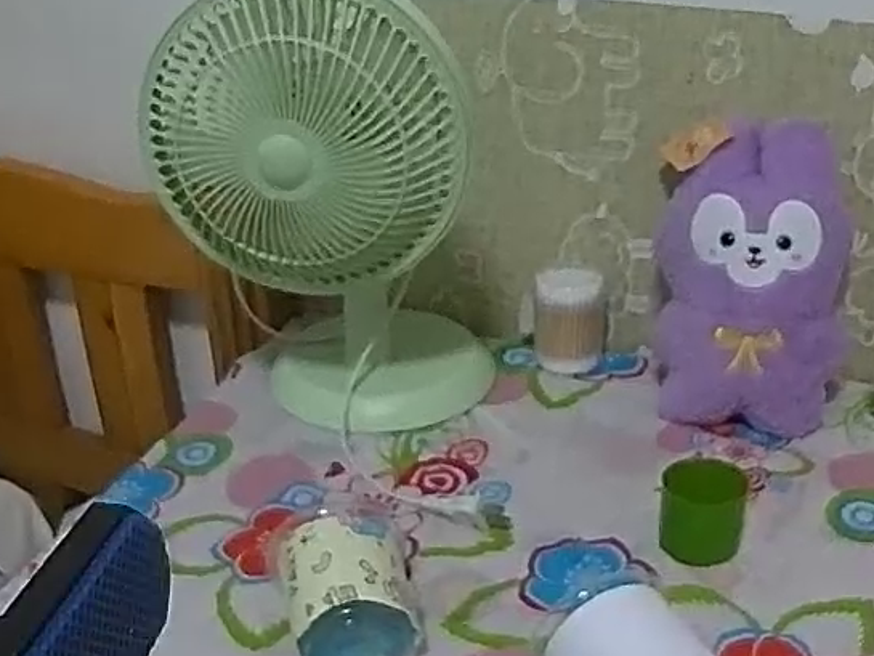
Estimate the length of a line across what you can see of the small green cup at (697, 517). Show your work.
Real span ≈ 6.9 cm
Edges: (685, 566), (713, 455)
Apparent span = √((713 − 685)² + (566 − 455)²) = 114 px
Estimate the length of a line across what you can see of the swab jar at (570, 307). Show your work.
Real span ≈ 8.7 cm
Edges: (570, 267), (570, 374)
Apparent span = 374 − 267 = 107 px
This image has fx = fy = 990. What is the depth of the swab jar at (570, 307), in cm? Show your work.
Distance = focal length × real span / apparent span = 990 × 8.7 / 107 = 80.5 cm
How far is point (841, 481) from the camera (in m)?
0.64
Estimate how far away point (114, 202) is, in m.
0.83
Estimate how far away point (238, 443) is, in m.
0.66
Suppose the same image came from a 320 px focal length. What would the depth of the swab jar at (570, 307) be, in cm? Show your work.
Distance = focal length × real span / apparent span = 320 × 8.7 / 107 = 26.0 cm
